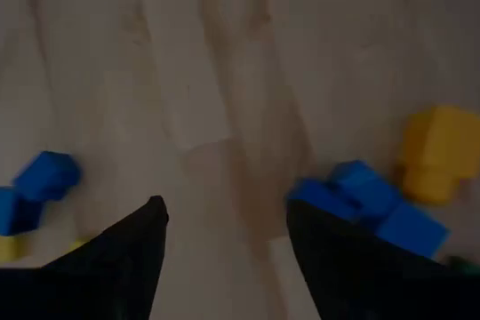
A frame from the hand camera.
Query: How far should the hand move laterally to line up with the yellow block near column 444, row 151? Answer in centimeters. Format: JSON Positive means right.
Result: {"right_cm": 12.6}
Query: How much further along its pointing direction must the tool tip go to reach the level of the yellow block near column 444, row 151? Answer in centimeters. Format: JSON
Result: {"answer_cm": 5.9}
Query: Along the gripper's forward direction, how far do the fingertips have left to the blue block near column 368, row 200? Answer in centimeters. Format: JSON
Result: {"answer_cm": 5.2}
Query: How far apart sideways are the gripper tips and the blue block near column 368, row 200, and in what direction? Answer in centimeters. Format: JSON Use signs: + is right.
Result: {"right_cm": 8.4}
Query: As viewed from the wrist camera, by how much is the yellow block near column 444, row 151 above or below the gripper's line? Answer in centimeters. Format: JSON Use signs: + is down.
Result: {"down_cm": -0.6}
